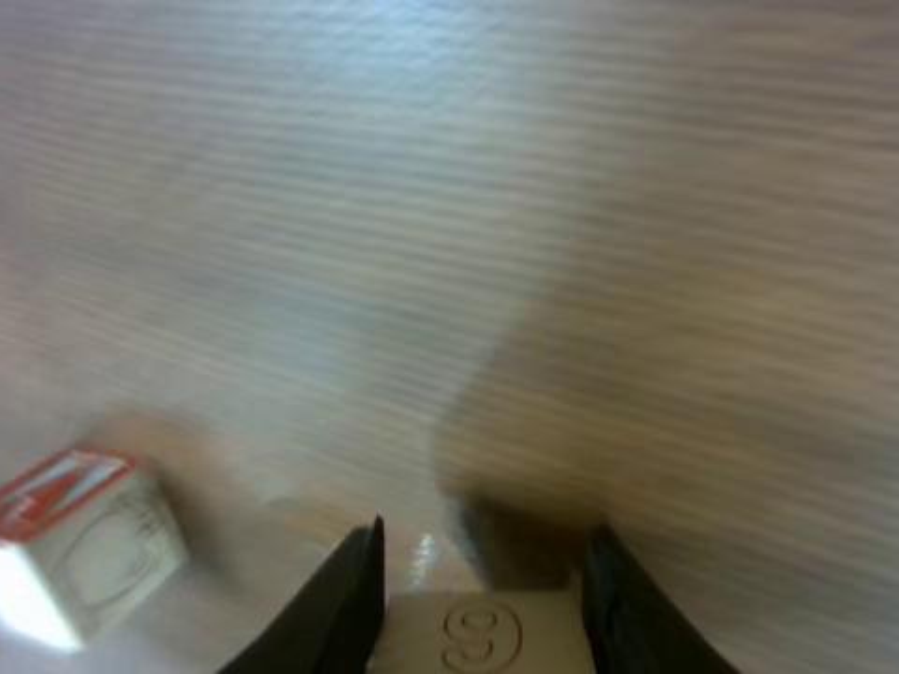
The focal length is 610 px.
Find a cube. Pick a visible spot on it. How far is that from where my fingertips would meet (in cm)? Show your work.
Where the fingertips would meet: at (487, 558), depth ≈ 9.5 cm
Cube: at (64, 545), depth ≈ 12.9 cm
Ahead = object depth - fingertip depth = 12.9 - 9.5 = 3.4 cm
Right of the fingertips ≈ -9.1 cm
Down from the fingertips ≈ 1.0 cm
Total distance = √(ahead² + right² + down²) = √(3.4² + (-9.1)² + 1.0²) = 9.8 cm
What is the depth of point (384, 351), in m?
0.101
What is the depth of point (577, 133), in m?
0.074
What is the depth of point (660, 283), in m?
0.078
